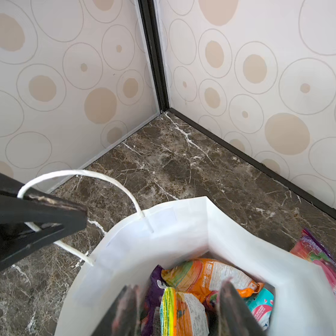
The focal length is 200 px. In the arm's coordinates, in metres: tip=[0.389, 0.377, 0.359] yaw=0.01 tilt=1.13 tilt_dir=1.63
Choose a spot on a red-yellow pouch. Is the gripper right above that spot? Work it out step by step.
Red-yellow pouch: at (184, 321)
Spot straight below the gripper: (191, 324)
Gap right in the image ≈ -0.008 m
Gap up in the image ≈ 0.002 m
Image right, in the arm's axes = (cos(yaw), sin(yaw)) = (cos(0.01), sin(0.01)) = (1.000, 0.010)
Image up, in the arm's axes = (-sin(yaw), cos(yaw)) = (-0.010, 1.000)
Move = gap right · image right + gap up · image up = -0.008 · (1.000, 0.010) + 0.002 · (-0.010, 1.000) = (-0.008, 0.002) m
Goal = tip + move = (0.389, 0.377) + (-0.008, 0.002) = (0.381, 0.379) m
Distance to move = √((-0.008)² + 0.002²) = 0.008 m
Lined up (within 0.02 m)? 0.008 < 0.02, so yes
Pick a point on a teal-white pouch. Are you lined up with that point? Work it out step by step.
Teal-white pouch: at (261, 307)
Spot straight below the gripper: (191, 324)
Gap right in the image ≈ 0.086 m
Gap up in the image ≈ 0.020 m
Image right, in the arm's axes = (cos(yaw), sin(yaw)) = (cos(0.01), sin(0.01)) = (1.000, 0.010)
Image up, in the arm's axes = (-sin(yaw), cos(yaw)) = (-0.010, 1.000)
Move = gap right · image right + gap up · image up = 0.086 · (1.000, 0.010) + 0.020 · (-0.010, 1.000) = (0.086, 0.021) m
Goal = tip + move = (0.389, 0.377) + (0.086, 0.021) = (0.475, 0.398) m
Distance to move = √(0.086² + 0.021²) = 0.089 m
Lined up (within 0.02 m)? 0.089 ≥ 0.02, so no
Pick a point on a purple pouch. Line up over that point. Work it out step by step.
Purple pouch: at (153, 295)
Spot straight below the gripper: (191, 324)
Gap right in the image ≈ -0.054 m
Gap up in the image ≈ 0.034 m
Image right, in the arm's axes = (cos(yaw), sin(yaw)) = (cos(0.01), sin(0.01)) = (1.000, 0.010)
Image up, in the arm's axes = (-sin(yaw), cos(yaw)) = (-0.010, 1.000)
Move = gap right · image right + gap up · image up = -0.054 · (1.000, 0.010) + 0.034 · (-0.010, 1.000) = (-0.054, 0.033) m
Goal = tip + move = (0.389, 0.377) + (-0.054, 0.033) = (0.335, 0.410) m
Distance to move = √((-0.054)² + 0.033²) = 0.063 m
Lined up to begin with (within 0.02 m)? 0.063 ≥ 0.02, so no
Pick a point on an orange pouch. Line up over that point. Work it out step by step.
Orange pouch: at (204, 275)
Spot straight below the gripper: (191, 324)
Gap right in the image ≈ 0.019 m
Gap up in the image ≈ 0.067 m
Image right, in the arm's axes = (cos(yaw), sin(yaw)) = (cos(0.01), sin(0.01)) = (1.000, 0.010)
Image up, in the arm's axes = (-sin(yaw), cos(yaw)) = (-0.010, 1.000)
Move = gap right · image right + gap up · image up = 0.019 · (1.000, 0.010) + 0.067 · (-0.010, 1.000) = (0.018, 0.067) m
Goal = tip + move = (0.389, 0.377) + (0.018, 0.067) = (0.407, 0.444) m
Distance to move = √(0.018² + 0.067²) = 0.069 m
Lined up to begin with (within 0.02 m)? 0.069 ≥ 0.02, so no
